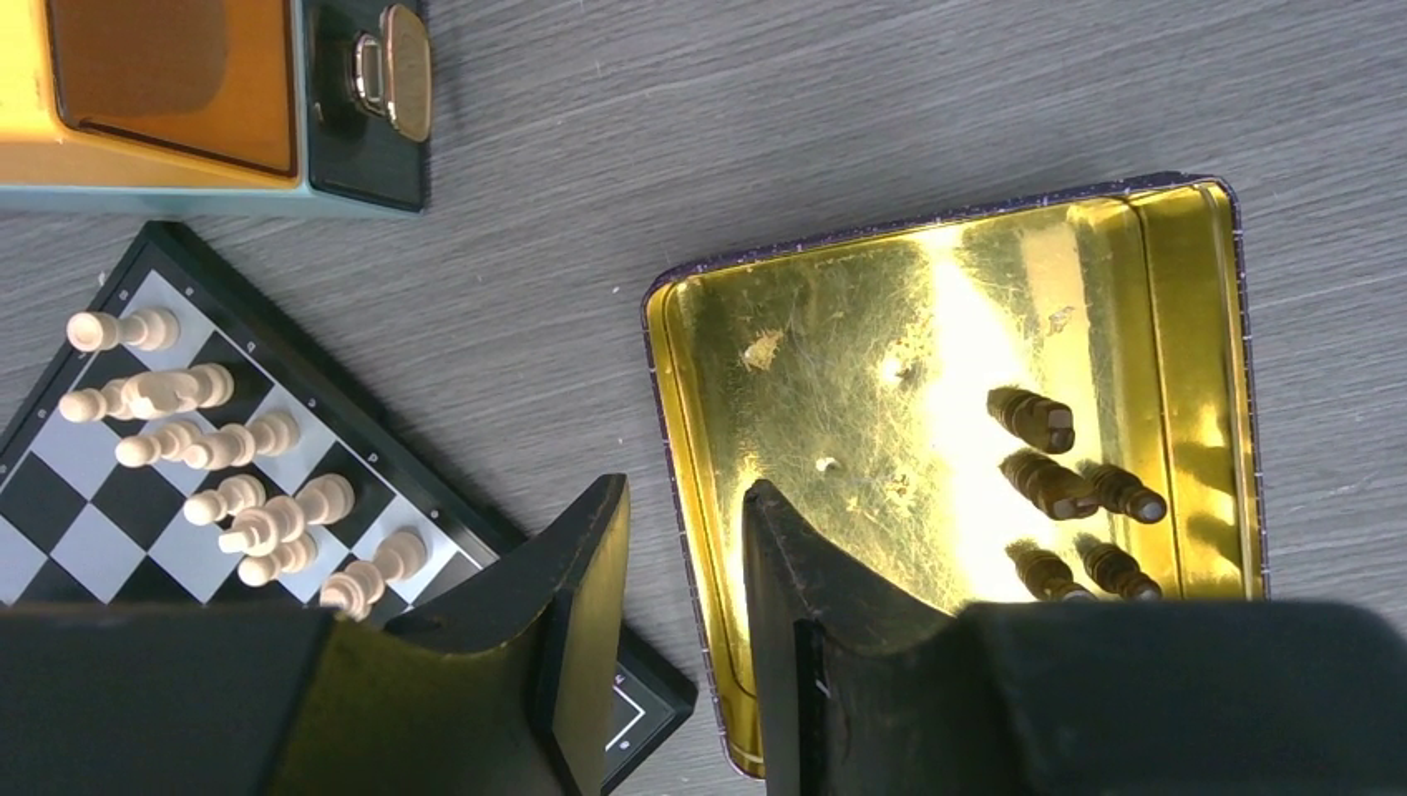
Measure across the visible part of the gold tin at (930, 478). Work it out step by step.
Actual size ≈ 17.2 cm
Opposite edges: (682, 528), (1252, 415)
Apparent size = √((1252 − 682)² + (528 − 415)²) = 581 px
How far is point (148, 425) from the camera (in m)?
0.282
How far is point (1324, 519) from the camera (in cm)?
25.5
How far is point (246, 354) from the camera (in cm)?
27.3
